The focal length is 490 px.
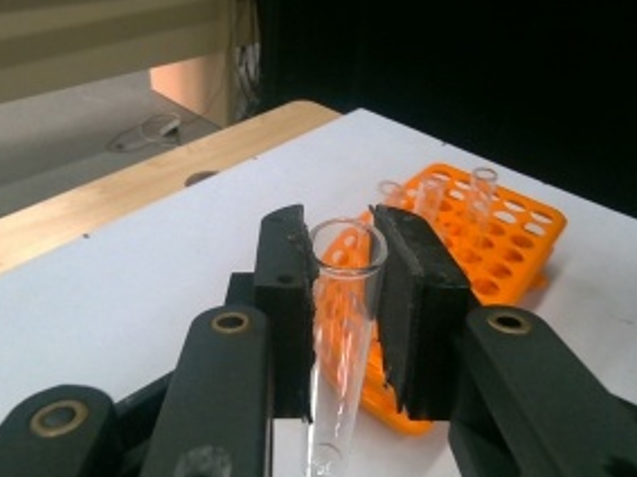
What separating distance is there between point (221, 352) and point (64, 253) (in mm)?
372

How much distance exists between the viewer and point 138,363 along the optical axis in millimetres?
310

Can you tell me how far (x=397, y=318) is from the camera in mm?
87

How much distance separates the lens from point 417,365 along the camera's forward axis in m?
0.082

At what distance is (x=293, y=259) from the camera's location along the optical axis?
8.6cm

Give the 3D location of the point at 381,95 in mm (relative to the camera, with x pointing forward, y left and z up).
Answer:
(1405, -178, 408)

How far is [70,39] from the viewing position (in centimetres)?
140.0

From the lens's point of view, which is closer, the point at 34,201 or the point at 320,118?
the point at 320,118

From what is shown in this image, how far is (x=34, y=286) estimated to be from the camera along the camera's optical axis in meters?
0.353

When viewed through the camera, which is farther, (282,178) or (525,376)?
(282,178)

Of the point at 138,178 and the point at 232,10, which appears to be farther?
the point at 232,10

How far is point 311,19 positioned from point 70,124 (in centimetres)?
112.3

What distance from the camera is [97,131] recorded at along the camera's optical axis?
1.880m

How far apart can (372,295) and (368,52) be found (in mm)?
1408

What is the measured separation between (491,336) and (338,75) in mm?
1495

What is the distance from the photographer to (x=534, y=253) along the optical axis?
0.362 m

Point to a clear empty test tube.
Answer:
[338, 343]

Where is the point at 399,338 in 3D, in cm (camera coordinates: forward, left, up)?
(8.5, -1.4, -1.7)
